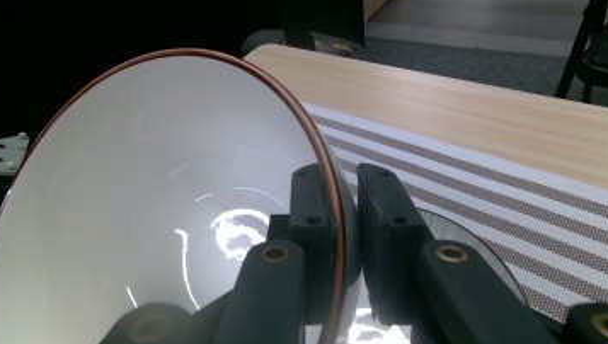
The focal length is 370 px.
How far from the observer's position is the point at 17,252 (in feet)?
0.49

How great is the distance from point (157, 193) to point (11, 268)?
0.06m

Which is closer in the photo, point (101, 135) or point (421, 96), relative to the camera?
point (101, 135)

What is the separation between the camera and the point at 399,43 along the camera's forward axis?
65.42 inches

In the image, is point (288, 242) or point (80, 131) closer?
point (288, 242)

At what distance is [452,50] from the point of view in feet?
5.00

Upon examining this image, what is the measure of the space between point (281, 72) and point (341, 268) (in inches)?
18.18

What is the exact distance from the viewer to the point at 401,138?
370 mm

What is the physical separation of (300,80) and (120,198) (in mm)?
350

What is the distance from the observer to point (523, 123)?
1.123 ft

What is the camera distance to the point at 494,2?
1679 mm

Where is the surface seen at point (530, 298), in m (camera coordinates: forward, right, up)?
(0.244, 0.151, -0.085)

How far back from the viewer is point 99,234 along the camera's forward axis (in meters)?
0.17

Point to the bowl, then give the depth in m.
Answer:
[143, 223], 0.178 m

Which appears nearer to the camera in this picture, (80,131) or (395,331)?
(80,131)

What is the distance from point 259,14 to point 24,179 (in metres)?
1.59

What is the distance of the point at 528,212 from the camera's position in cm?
28.3

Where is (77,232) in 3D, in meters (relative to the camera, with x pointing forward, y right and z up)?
(0.166, -0.102, -0.027)
